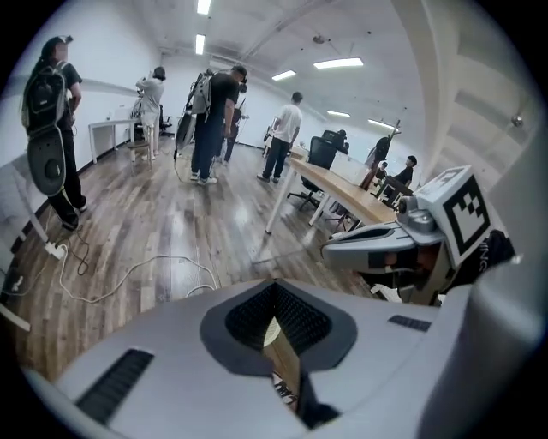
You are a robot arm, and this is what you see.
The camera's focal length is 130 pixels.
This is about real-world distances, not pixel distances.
Measure the straight-line distance from the point at x=235, y=181 to the point at x=314, y=212.
1.43 meters
How far would I have to move to get from the point at x=176, y=121 to the point at x=359, y=153 in a straight line?
7.19 meters
Taking depth into account, what's the distance between the point at x=292, y=203 and the point at x=238, y=213?
0.98 meters
More than 3 meters between the camera and the point at x=359, y=153?
yes
The point at x=235, y=181 or the point at x=176, y=121, which one's closer?
the point at x=235, y=181
What's the range from the camera to the point at x=292, y=203?
2.09 meters
What's the range from the camera to the point at x=314, y=212?
2.12 meters
